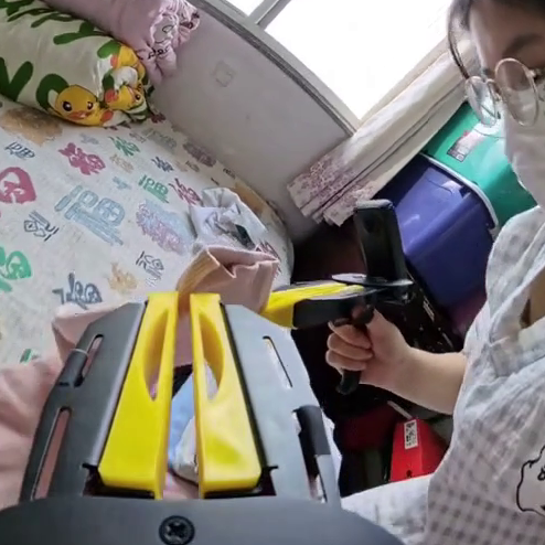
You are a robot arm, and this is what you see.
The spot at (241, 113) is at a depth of 145 centimeters.
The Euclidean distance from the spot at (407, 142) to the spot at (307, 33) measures 79 centimeters.
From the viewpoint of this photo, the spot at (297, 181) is 160 centimeters away.
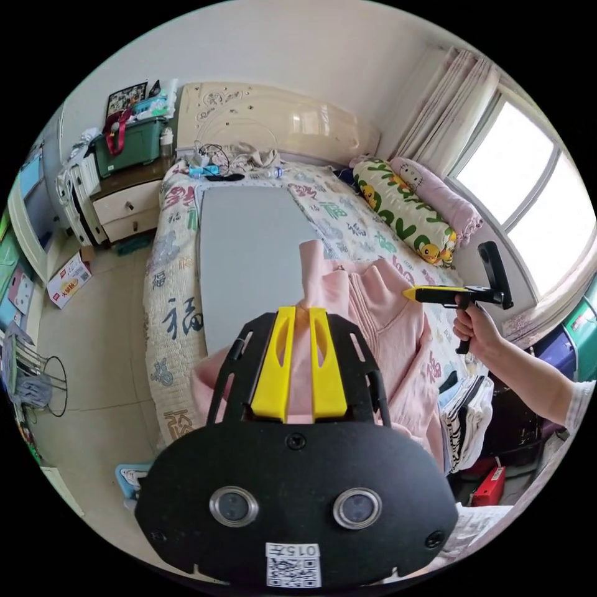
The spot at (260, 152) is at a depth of 98 centimeters.
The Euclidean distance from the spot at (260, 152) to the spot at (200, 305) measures 124 centimeters.
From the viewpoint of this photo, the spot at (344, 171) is 138 centimeters away.
